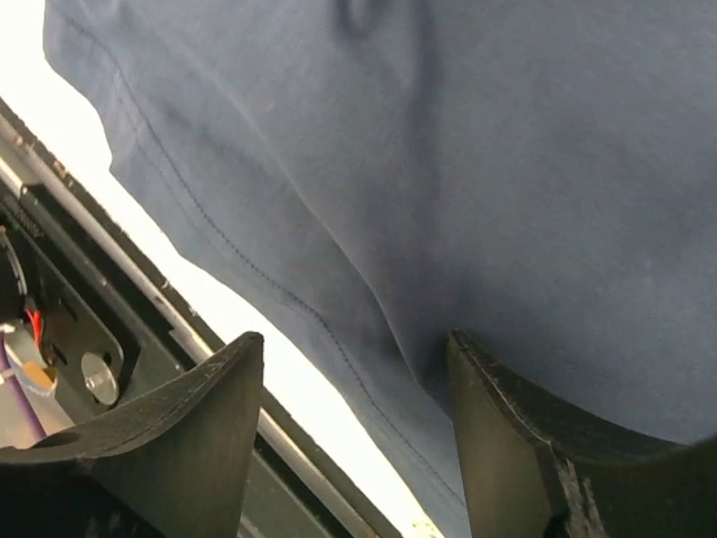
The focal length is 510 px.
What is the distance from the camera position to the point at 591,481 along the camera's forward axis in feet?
0.158

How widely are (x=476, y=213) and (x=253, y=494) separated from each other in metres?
0.178

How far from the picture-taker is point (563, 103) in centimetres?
11.5

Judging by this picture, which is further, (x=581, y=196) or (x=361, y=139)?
(x=361, y=139)

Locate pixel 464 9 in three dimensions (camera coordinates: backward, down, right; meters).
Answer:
(-0.120, -0.061, 0.025)

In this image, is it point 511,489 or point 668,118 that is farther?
point 668,118

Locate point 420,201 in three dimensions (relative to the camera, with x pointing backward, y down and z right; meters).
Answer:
(-0.143, -0.019, 0.018)

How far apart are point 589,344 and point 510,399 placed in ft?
0.164

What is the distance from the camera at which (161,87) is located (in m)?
0.186

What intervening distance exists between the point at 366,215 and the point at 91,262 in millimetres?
168

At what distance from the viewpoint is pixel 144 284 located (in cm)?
23.8

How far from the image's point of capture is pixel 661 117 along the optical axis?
0.105 meters

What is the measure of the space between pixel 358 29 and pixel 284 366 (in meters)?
0.122

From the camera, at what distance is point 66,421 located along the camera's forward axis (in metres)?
0.329

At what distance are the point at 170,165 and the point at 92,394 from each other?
16.5 centimetres

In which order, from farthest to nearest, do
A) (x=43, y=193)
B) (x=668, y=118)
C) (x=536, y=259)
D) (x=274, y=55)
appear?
(x=43, y=193) → (x=274, y=55) → (x=536, y=259) → (x=668, y=118)

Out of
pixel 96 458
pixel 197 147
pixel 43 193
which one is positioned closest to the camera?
pixel 96 458

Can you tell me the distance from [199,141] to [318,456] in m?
0.130

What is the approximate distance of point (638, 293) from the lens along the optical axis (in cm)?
11.9

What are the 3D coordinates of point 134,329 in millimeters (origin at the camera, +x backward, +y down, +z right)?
(-253, 30, -110)

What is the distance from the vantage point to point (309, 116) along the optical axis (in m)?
0.148

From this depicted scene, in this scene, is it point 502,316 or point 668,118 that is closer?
point 668,118

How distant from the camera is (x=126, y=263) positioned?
24.2 centimetres
